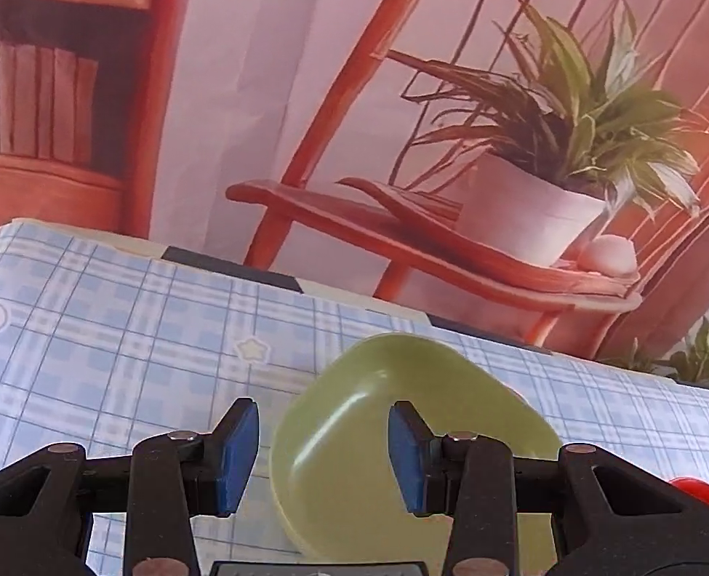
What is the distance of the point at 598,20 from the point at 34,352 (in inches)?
16.70

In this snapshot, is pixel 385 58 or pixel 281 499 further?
pixel 385 58

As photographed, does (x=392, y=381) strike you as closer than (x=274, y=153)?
Yes

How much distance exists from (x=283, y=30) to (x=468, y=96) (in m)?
0.15

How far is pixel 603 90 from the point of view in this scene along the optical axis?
1.259 ft

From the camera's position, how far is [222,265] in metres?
0.34

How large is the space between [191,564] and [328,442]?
0.19 metres

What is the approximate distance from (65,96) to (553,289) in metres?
0.48

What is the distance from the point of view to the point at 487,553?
64 millimetres

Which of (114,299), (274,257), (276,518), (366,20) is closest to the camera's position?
(276,518)

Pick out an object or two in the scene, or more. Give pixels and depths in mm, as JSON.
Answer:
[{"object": "counter", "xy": [90, 344], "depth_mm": 248}, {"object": "green plate", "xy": [374, 431], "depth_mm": 262}]

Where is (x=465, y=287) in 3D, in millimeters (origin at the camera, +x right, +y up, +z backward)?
(107, 0, -522)

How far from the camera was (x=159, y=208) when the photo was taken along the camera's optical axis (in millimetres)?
437

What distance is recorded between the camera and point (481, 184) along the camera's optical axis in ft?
1.46

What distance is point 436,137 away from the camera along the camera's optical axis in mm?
415

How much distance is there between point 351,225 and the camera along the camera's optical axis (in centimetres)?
47.9

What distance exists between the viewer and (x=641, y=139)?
41.2 cm

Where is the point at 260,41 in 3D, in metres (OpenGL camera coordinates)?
(-0.064, 0.174, -0.351)
